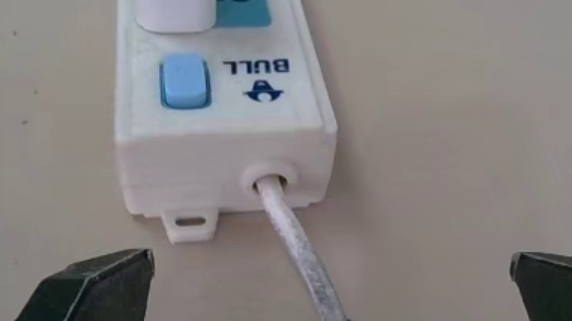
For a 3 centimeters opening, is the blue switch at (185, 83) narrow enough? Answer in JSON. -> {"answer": true}
